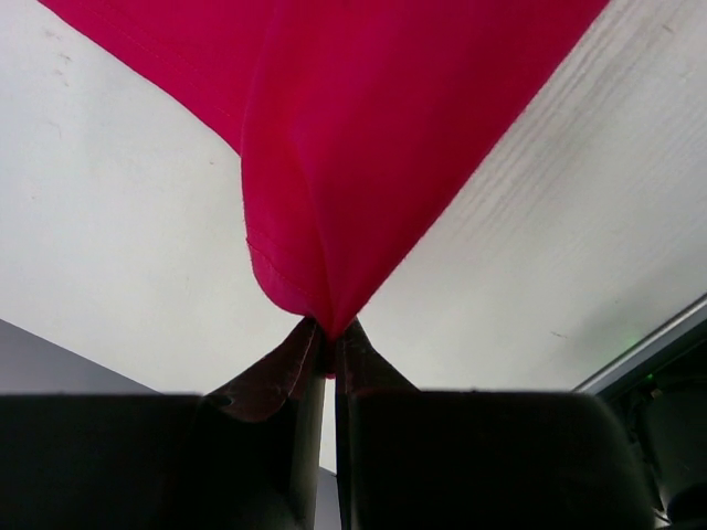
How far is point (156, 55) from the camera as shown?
0.189m

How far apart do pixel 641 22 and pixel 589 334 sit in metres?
0.146

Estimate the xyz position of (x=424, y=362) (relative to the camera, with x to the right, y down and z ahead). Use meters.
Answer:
(0.046, 0.056, 0.267)

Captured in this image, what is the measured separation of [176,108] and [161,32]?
34 millimetres

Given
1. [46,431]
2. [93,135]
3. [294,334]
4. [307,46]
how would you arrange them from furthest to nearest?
1. [93,135]
2. [307,46]
3. [294,334]
4. [46,431]

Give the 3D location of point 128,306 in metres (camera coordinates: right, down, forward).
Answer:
(-0.154, 0.024, 0.299)

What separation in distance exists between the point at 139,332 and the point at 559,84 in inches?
11.86

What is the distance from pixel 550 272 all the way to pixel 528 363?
0.065 meters

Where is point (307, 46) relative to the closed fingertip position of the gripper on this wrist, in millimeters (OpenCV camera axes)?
(-11, -104, 16)

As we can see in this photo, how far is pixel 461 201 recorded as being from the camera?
0.201m

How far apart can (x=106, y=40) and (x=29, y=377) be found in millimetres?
310

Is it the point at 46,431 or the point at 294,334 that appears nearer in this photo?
the point at 46,431

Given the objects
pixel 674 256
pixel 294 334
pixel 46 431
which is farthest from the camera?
pixel 674 256

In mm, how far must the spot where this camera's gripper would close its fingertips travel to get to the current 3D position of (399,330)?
114

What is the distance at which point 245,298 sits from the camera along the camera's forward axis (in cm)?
26.9

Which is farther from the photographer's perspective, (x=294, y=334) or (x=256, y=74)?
(x=256, y=74)

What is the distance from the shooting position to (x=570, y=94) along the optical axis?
165mm

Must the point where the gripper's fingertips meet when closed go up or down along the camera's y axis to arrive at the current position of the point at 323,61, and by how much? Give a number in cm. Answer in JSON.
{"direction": "up", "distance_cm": 9.8}

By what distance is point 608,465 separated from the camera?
0.031m

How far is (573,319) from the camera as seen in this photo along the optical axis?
0.224 meters

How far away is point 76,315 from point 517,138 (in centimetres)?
32.0

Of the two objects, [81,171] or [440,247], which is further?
[81,171]

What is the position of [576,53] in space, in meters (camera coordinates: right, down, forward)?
(0.083, -0.080, 0.157)

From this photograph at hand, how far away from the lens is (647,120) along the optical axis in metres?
0.164

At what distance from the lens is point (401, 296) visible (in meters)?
0.241

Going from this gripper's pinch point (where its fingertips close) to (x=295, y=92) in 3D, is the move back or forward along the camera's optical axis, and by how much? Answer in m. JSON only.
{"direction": "forward", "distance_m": 0.025}

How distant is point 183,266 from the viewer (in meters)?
0.265
